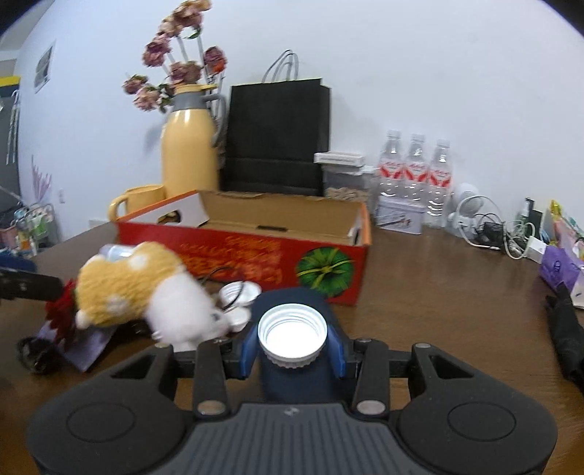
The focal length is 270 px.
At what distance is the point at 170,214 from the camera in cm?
42.5

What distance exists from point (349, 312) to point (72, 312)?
0.263 meters

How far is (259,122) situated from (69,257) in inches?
20.27

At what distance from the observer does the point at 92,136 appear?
936 mm

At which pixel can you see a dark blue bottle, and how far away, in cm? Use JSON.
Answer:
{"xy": [296, 380], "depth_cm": 15.3}

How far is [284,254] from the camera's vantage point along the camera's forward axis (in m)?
0.274

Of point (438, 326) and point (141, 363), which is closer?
point (141, 363)

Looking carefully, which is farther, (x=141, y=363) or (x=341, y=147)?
(x=341, y=147)

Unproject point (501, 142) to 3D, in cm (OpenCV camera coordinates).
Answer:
(53.8, -31.1, 48.9)

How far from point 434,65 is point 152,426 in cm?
78.8

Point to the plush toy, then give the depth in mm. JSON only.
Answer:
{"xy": [146, 292], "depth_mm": 192}

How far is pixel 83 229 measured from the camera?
3.924ft

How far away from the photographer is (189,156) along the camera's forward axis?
52.8cm

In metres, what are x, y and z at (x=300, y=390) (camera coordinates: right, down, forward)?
(0.005, 0.075, 0.150)

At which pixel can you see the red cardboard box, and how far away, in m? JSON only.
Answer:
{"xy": [256, 252], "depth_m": 0.281}

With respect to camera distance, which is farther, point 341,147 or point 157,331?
point 341,147

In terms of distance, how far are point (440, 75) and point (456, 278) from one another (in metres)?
0.525

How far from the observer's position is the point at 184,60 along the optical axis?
0.672 m

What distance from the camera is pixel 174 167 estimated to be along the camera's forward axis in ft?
1.754

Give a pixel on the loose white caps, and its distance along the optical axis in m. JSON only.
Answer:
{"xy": [239, 292], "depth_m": 0.255}

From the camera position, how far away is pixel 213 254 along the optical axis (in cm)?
29.5
